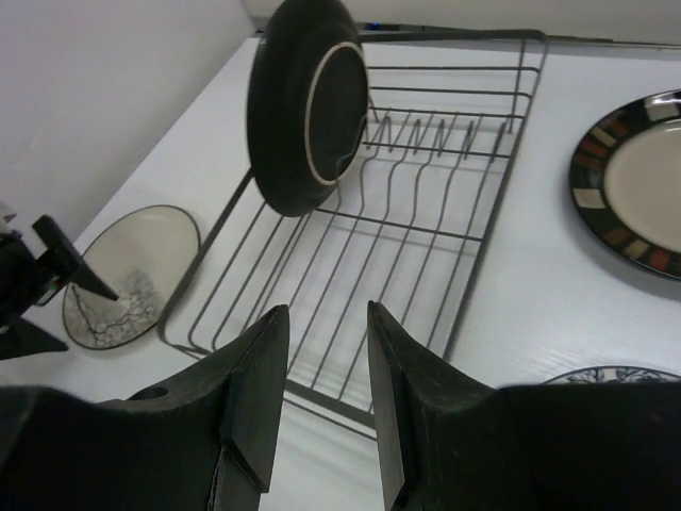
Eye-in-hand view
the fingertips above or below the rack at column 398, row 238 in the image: below
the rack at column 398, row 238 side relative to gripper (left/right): right
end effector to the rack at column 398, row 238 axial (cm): 23.3
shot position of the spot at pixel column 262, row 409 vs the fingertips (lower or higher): lower
